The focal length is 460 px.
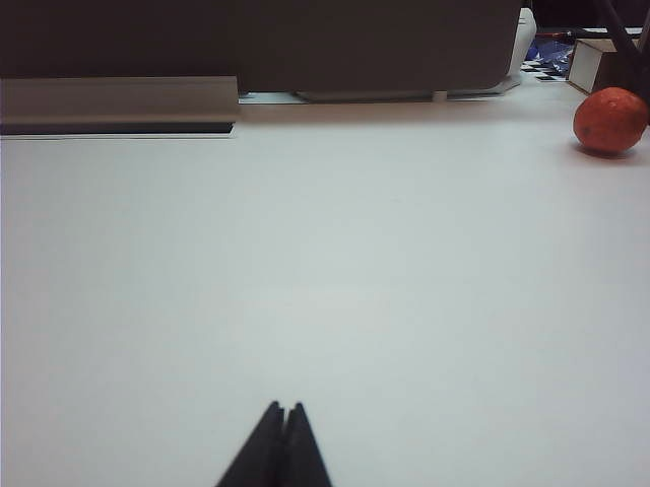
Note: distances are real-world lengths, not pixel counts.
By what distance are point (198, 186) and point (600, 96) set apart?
1.549ft

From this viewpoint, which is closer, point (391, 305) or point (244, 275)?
point (391, 305)

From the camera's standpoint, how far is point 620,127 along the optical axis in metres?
0.529

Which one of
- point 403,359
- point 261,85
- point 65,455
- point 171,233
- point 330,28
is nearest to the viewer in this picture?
point 65,455

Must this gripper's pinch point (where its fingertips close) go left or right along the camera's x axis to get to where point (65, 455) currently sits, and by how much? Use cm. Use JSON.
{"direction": "left", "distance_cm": 12.7}

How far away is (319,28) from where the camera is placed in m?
0.682

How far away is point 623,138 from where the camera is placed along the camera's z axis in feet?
1.761

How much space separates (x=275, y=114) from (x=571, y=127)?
427 millimetres

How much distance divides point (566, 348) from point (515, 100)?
57.0 cm

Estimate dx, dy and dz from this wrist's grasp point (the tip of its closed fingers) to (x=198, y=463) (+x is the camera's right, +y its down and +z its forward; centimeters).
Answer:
(-5.7, 7.4, 13.7)

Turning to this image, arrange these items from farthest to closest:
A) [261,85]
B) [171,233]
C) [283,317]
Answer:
1. [261,85]
2. [171,233]
3. [283,317]

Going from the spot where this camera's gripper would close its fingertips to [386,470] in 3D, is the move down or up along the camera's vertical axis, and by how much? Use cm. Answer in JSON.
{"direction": "down", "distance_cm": 7.6}

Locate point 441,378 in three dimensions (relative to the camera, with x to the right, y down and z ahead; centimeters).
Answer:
(6.6, 8.2, 27.7)

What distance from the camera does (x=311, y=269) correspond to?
0.371 m

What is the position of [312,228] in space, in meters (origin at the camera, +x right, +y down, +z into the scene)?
(-0.017, -0.012, 0.425)

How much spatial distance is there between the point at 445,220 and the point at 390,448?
24.7cm

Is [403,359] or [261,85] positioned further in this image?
[261,85]

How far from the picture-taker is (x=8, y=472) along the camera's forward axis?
0.751ft

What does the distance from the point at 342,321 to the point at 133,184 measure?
0.316m

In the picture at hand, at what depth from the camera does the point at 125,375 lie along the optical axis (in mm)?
281

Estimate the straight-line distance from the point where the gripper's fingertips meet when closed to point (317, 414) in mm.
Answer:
171

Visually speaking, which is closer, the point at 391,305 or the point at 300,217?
the point at 391,305

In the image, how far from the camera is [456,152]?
0.574m

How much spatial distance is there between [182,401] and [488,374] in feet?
0.592

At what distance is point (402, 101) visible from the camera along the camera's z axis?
0.761 meters

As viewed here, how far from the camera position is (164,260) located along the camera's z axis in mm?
384

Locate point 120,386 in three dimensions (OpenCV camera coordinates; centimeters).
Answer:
(-12.5, 8.5, 27.5)
